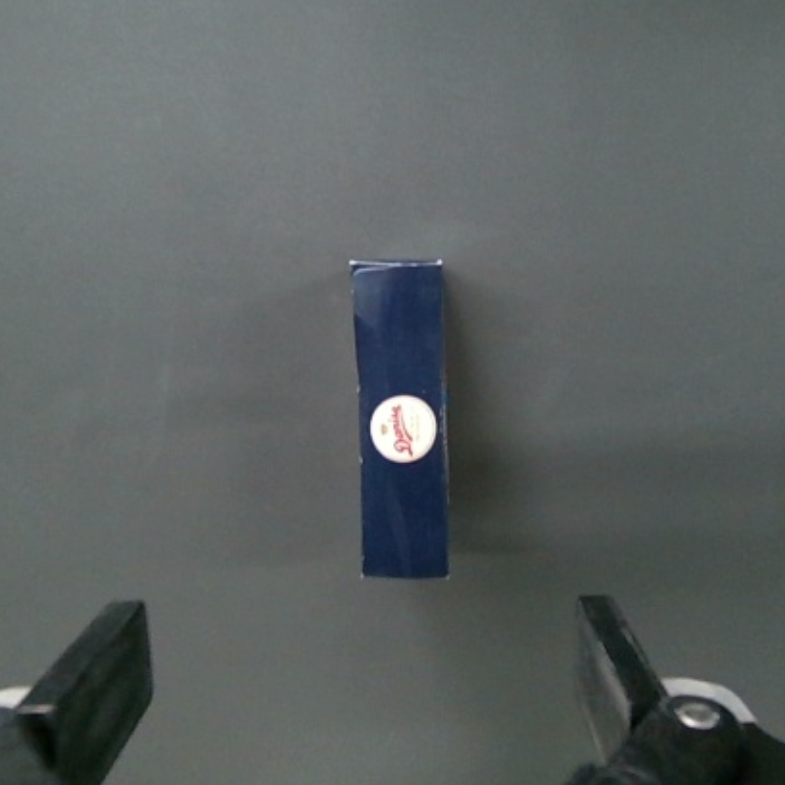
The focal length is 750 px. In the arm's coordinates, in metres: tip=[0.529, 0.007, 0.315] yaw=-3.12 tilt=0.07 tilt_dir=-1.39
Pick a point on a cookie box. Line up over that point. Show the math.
Cookie box: pixel (405, 446)
Where the gripper would land: (387, 430)
Offset right in the picture ≈ 0.009 m
Offset up in the picture ≈ -0.008 m
Picture right, in the arm's axes = (cos(yaw), sin(yaw)) = (cos(-3.12), sin(-3.12)) = (-1.000, -0.022)
Picture up, in the arm's axes = (-sin(yaw), cos(yaw)) = (0.022, -1.000)
Move = offset right × picture right + offset up × picture up = 0.009 × (-1.000, -0.022) + (-0.008) × (0.022, -1.000) = (-0.009, 0.008) m
New position = tip + move = (0.529, 0.007) + (-0.009, 0.008) = (0.520, 0.015) m
Length of the move = √((-0.009)² + 0.008²) = 0.012 m
Lined up before moving (within 0.02 m)? 0.012 < 0.02, so yes
